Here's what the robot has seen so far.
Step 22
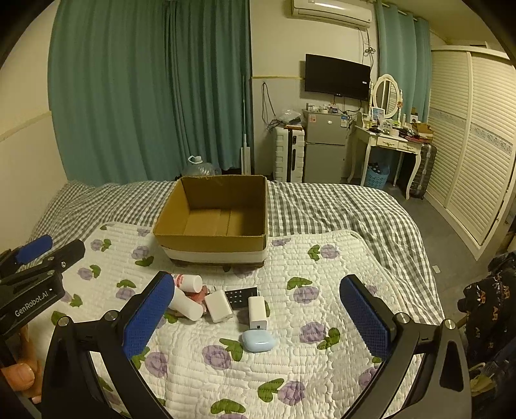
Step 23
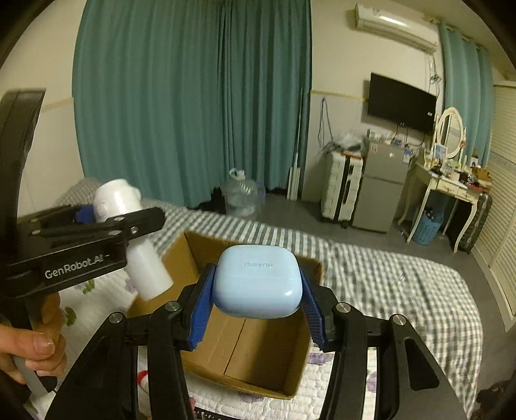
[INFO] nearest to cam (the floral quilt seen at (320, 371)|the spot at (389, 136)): the floral quilt seen at (320, 371)
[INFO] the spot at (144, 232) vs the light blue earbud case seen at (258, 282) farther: the spot at (144, 232)
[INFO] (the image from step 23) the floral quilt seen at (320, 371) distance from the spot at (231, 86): 88 inches
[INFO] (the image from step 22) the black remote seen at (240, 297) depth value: 14 inches
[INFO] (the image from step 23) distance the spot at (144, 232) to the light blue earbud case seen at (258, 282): 3 inches
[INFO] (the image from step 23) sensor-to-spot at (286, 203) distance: 82 inches
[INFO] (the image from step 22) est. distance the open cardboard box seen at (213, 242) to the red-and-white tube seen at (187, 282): 4 inches
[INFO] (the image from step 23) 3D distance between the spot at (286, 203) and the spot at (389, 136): 50 inches
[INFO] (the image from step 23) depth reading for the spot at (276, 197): 86 inches
